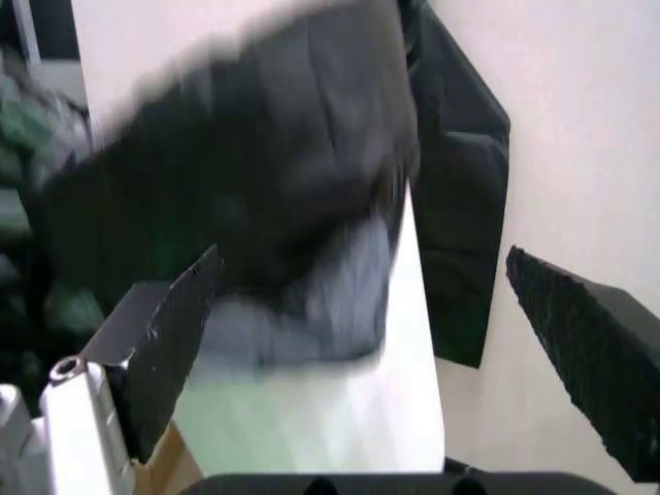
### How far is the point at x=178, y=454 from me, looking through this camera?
594 millimeters

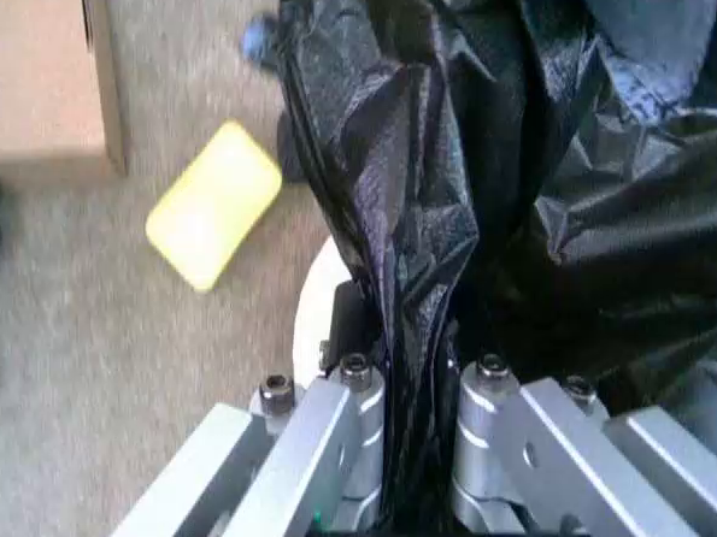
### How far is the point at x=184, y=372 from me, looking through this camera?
352 millimeters

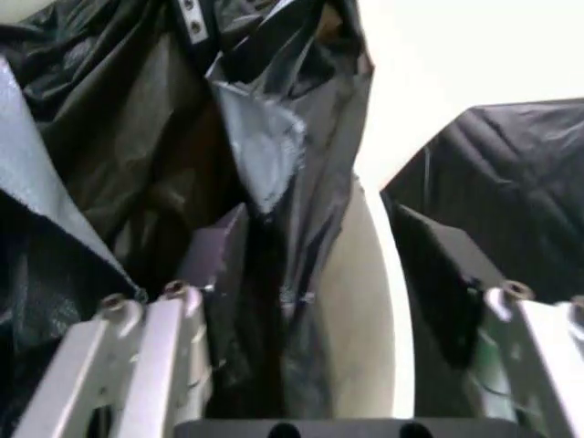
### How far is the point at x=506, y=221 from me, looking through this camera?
298 millimeters

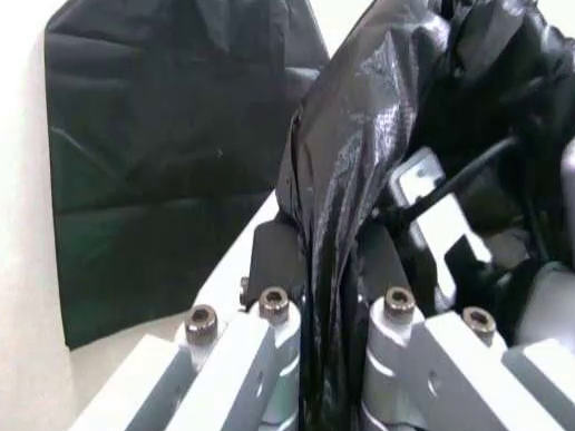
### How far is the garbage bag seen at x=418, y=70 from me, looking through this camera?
108 millimeters

